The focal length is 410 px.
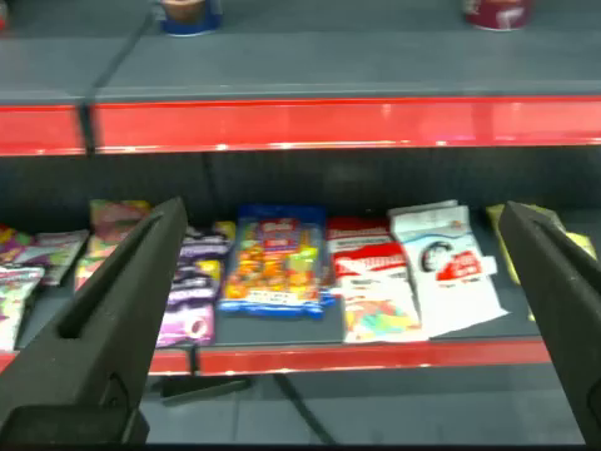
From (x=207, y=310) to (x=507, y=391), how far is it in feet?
2.445

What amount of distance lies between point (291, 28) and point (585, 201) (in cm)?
69.7

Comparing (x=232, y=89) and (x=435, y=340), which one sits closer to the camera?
(x=232, y=89)

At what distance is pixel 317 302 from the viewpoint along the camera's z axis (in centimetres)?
62.8

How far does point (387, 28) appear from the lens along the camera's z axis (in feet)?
1.424

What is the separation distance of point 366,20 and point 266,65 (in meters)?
0.157

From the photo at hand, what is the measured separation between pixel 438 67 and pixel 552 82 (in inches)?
3.69

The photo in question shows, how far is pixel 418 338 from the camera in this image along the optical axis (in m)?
0.610

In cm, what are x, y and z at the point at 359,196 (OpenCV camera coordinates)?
(11.5, -5.4, 77.6)

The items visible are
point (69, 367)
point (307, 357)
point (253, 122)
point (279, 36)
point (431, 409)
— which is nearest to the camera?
point (69, 367)

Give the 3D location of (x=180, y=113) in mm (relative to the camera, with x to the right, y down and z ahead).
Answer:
(-94, -88, 329)

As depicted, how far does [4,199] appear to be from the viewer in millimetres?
787

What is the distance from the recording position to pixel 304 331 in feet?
2.030

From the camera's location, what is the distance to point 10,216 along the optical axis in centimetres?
81.7

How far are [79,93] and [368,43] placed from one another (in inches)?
10.46

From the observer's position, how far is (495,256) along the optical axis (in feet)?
2.367

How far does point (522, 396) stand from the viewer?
92.9 centimetres

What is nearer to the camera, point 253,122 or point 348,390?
point 253,122

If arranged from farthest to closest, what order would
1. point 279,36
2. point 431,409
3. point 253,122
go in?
point 431,409 > point 279,36 > point 253,122

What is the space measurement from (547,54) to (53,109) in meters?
0.436

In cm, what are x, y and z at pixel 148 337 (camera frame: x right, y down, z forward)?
(-3.6, 2.7, 9.9)

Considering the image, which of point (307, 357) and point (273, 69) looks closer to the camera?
point (273, 69)

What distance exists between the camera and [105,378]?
0.078 m
